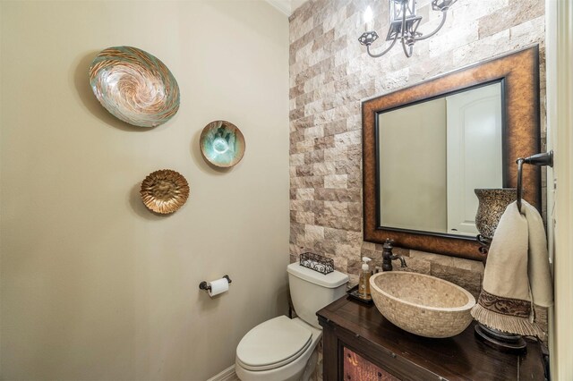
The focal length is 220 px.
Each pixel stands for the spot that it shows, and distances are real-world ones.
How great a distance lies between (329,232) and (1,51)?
1947 mm

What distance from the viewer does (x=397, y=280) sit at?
47.6 inches

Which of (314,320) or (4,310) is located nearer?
(4,310)

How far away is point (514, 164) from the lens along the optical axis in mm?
964

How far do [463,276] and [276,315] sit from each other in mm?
1424

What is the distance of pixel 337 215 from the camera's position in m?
1.66

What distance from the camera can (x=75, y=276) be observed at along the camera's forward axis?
3.61 feet

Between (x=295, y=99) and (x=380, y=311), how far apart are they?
1698 mm

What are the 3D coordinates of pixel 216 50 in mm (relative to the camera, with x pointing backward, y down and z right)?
(-1574, -990, -497)

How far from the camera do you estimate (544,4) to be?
2.96 feet

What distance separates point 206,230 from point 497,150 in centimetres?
166

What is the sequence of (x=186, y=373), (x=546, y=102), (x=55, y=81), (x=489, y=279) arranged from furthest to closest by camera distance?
(x=186, y=373) > (x=55, y=81) > (x=546, y=102) > (x=489, y=279)

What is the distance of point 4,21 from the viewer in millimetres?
953

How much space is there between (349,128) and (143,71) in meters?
1.30

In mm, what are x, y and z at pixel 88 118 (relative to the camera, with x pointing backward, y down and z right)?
(-1130, -366, -1006)

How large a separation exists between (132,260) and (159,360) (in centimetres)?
64

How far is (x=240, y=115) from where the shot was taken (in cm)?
170

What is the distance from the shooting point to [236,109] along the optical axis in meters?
1.68

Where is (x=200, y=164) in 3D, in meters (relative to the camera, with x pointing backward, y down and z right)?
(-1.51, -0.18, -0.58)

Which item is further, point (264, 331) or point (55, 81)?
point (264, 331)

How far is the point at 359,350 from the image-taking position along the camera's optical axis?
967 millimetres

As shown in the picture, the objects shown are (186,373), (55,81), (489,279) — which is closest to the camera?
(489,279)

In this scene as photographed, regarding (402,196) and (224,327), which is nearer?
(402,196)
